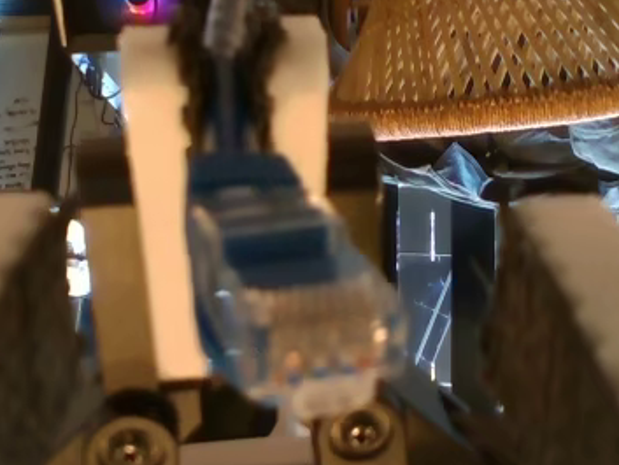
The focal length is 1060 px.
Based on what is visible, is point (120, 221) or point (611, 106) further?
point (611, 106)

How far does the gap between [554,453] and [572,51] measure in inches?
55.09

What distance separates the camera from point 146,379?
0.143m

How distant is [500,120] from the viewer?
4.514ft

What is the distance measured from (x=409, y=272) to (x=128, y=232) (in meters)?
3.085

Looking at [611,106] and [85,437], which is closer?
[85,437]

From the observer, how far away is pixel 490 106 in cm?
139.2

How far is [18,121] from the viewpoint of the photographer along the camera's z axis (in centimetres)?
253.7

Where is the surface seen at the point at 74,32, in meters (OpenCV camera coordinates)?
(-0.394, -0.335, 1.793)

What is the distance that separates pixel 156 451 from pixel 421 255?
10.107 ft

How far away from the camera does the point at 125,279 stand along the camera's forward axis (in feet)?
0.425

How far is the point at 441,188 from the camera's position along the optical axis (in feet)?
7.062

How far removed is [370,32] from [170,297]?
154.9 cm

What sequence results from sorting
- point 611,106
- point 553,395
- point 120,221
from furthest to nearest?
point 611,106 > point 120,221 > point 553,395

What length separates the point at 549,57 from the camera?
1428mm

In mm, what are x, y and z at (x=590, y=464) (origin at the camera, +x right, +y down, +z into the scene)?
(22, 18, 86)

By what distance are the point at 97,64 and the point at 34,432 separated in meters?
1.800

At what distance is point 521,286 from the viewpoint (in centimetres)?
10.5

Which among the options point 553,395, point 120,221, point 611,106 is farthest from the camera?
point 611,106

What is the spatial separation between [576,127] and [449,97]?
56.2 centimetres

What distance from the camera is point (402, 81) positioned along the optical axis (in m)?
1.491

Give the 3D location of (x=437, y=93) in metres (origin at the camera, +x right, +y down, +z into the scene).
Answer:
(0.172, -0.187, 1.439)
